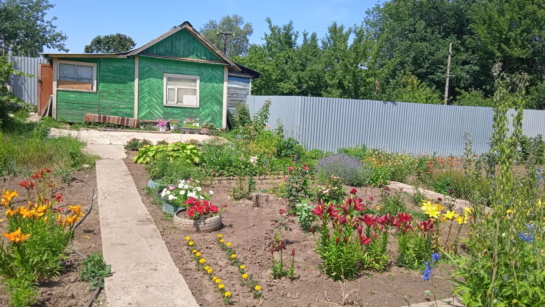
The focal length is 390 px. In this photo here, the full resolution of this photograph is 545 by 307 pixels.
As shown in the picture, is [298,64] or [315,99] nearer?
[315,99]

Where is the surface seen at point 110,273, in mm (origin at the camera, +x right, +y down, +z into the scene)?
(-1480, 1102, 3602)

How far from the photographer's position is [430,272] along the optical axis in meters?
3.36

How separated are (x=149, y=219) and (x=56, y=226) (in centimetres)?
116

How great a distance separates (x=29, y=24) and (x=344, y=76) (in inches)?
1121

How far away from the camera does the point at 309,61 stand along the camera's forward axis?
89.0 ft

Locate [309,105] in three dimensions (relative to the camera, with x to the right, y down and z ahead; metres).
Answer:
(1.13, -1.47, 11.96)

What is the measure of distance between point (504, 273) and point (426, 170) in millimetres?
6651

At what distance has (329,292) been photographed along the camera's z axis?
359cm

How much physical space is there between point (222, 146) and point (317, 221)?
14.0 ft

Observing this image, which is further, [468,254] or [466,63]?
[466,63]

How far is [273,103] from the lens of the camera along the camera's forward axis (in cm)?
1391

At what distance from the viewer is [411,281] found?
3.88 m

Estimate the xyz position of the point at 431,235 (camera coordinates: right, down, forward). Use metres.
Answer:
(1.74, 0.90, 4.30)

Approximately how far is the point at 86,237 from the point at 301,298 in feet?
8.56

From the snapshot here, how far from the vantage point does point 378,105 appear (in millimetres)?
13125

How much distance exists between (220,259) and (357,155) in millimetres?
7857

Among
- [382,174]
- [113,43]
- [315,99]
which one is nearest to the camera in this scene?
[382,174]

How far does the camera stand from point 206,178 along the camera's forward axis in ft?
24.5

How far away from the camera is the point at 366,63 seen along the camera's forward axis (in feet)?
66.5

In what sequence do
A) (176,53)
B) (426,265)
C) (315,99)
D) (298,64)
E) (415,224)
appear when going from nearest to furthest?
(426,265) < (415,224) < (315,99) < (176,53) < (298,64)

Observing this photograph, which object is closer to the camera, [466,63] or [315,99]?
[315,99]

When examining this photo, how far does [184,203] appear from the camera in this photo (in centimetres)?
540
